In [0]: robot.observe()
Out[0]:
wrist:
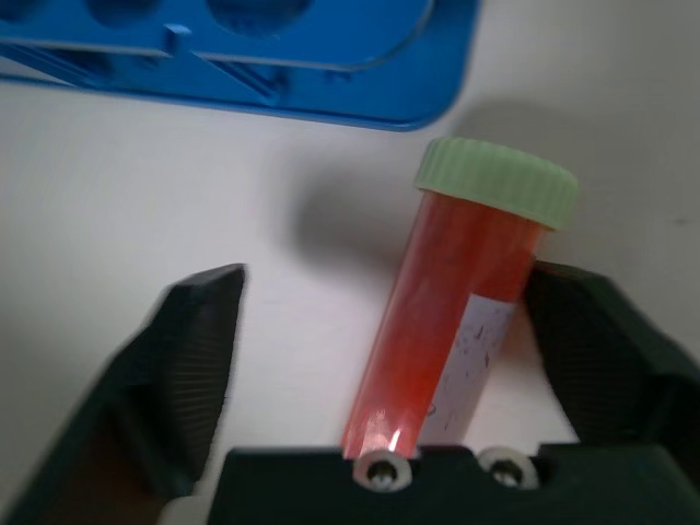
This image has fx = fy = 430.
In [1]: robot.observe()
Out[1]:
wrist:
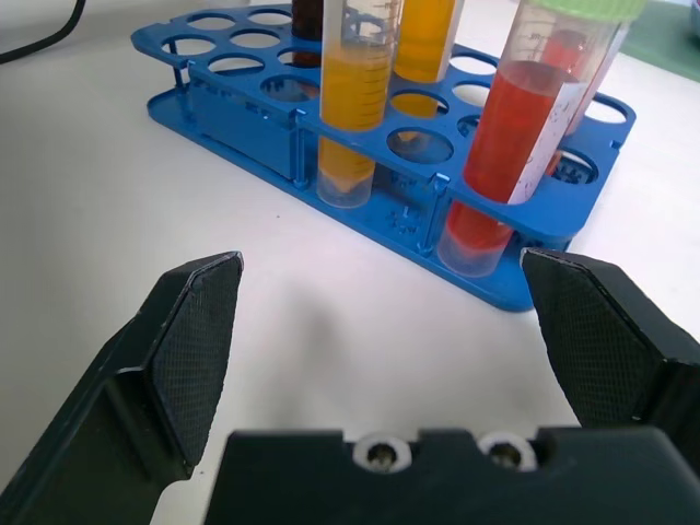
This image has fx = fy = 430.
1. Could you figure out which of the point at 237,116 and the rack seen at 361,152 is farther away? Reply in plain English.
The point at 237,116.
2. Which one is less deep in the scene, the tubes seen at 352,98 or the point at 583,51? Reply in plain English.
That's the point at 583,51.
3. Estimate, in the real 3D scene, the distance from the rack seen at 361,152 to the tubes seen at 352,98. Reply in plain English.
About 2.2 cm.
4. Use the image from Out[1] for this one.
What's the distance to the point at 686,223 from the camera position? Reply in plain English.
23.5 cm, roughly.
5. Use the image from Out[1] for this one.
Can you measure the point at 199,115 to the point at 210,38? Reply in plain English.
About 4.6 cm, straight-line.
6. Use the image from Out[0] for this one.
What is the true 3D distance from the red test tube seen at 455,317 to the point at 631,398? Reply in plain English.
Just about 3.5 cm.
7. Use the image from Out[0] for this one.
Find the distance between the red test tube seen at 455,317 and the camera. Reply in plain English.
It's roughly 9.3 cm from the lens.
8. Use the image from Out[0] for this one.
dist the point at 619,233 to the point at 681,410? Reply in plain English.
About 5.4 cm, straight-line.
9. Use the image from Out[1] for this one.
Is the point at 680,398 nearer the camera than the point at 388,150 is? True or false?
True.
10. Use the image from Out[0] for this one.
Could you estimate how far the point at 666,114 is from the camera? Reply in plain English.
I'd estimate 10.2 cm.
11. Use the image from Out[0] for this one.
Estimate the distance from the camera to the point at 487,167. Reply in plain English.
Maybe 8.6 cm.
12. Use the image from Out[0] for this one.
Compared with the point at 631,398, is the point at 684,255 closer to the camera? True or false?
False.
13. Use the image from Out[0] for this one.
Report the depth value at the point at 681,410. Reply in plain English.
6.3 cm, roughly.
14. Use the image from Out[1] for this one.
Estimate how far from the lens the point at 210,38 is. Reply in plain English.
It's roughly 24.2 cm from the lens.
